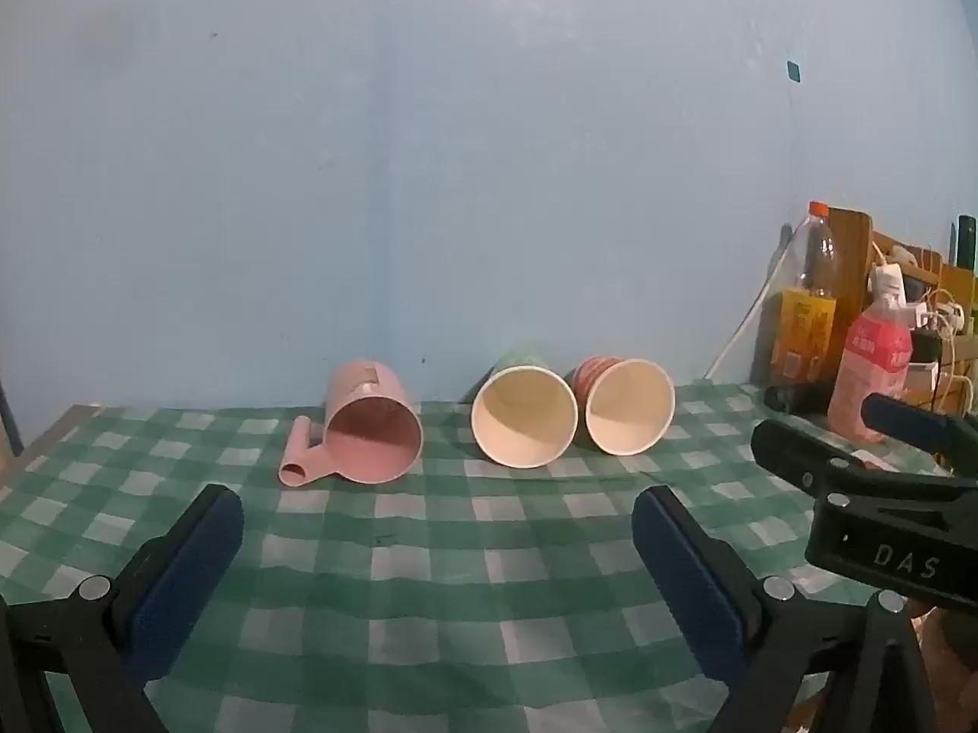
The estimated width of the green paper cup at (524, 413) is 90 mm.
Relative to the camera, the pink cup at (372, 426) sits at a depth of 424 mm.
Straight-line distance, the pink cup at (372, 426) to the green paper cup at (524, 413): 139 mm.
